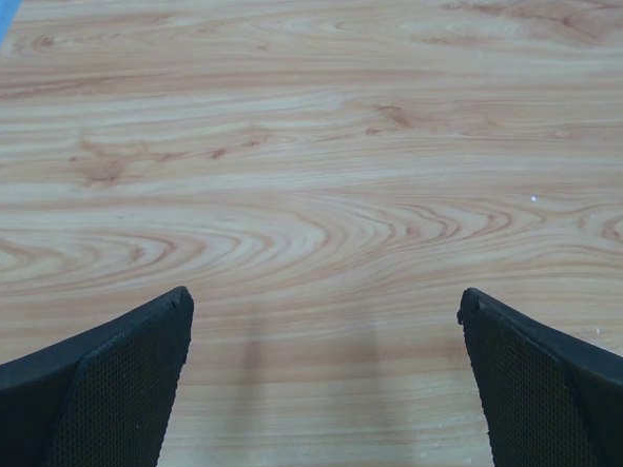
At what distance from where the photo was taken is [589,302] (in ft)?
0.72

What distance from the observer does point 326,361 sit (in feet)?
0.70

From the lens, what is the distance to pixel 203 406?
8.15 inches

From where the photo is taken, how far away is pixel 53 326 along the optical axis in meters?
0.23

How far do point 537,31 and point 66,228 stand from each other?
339 millimetres

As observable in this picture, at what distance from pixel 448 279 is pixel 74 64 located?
0.987 feet

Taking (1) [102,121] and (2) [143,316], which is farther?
(1) [102,121]

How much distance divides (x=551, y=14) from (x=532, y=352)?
32.9 centimetres

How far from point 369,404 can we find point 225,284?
94mm

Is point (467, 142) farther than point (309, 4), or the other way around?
point (309, 4)

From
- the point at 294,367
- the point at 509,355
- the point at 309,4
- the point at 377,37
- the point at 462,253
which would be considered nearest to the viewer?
the point at 509,355

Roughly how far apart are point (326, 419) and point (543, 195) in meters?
0.17

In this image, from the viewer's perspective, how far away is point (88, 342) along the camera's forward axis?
0.10 meters

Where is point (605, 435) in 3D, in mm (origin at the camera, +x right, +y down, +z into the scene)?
(47, 32, 69)

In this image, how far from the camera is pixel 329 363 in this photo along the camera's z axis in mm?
213

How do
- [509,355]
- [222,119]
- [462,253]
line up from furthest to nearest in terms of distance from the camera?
[222,119] → [462,253] → [509,355]

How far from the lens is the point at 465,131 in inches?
10.99

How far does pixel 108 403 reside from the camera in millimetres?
93

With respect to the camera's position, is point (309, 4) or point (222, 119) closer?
point (222, 119)

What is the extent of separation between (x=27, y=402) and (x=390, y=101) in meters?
0.27

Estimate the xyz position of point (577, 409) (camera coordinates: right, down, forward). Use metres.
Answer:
(0.047, 0.031, 0.078)

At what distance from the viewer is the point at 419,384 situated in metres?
0.20

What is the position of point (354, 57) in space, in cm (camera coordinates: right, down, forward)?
(3.0, -12.3, 31.9)
